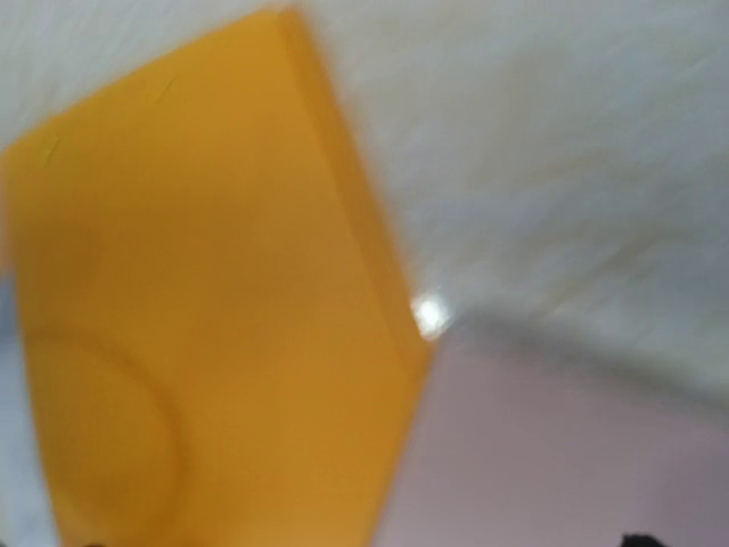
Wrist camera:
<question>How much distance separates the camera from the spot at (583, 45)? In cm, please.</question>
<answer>25.0 cm or so.</answer>
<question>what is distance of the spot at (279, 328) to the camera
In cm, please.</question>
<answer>Roughly 26.3 cm.</answer>
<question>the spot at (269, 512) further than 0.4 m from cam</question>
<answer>Nope.</answer>
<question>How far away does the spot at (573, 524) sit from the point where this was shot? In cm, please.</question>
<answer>20.8 cm from the camera.</answer>
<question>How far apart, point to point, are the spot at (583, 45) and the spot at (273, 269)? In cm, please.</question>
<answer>~18.0 cm</answer>
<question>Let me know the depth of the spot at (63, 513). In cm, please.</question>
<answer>27.3 cm, roughly.</answer>
